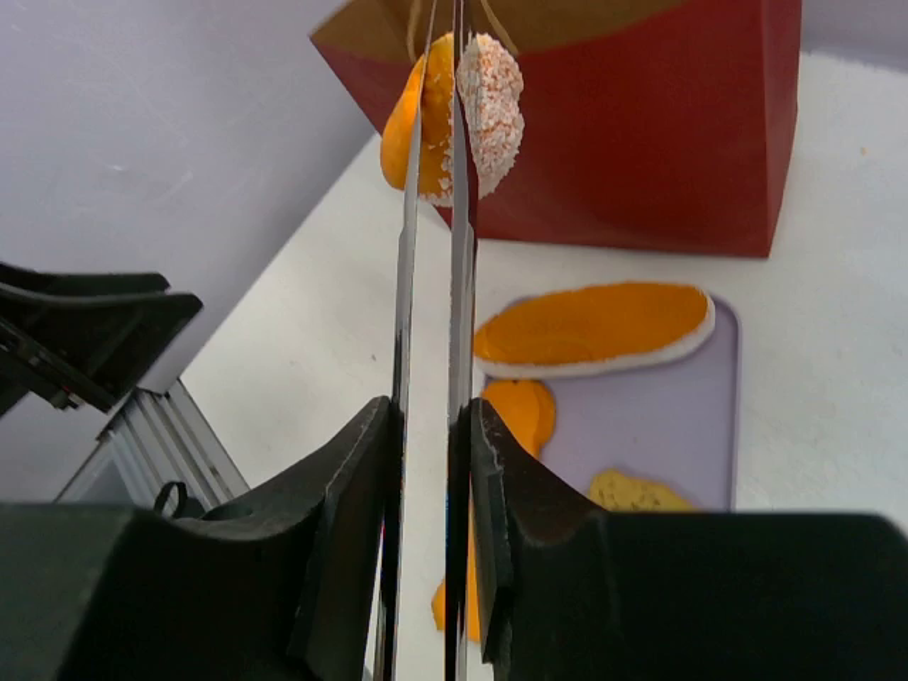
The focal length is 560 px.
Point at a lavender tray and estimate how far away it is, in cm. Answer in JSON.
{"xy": [660, 422], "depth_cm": 45.7}
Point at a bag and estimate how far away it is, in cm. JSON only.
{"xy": [660, 102], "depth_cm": 33.9}
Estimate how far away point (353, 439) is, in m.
0.110
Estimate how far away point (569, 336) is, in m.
0.471
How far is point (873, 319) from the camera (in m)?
0.416
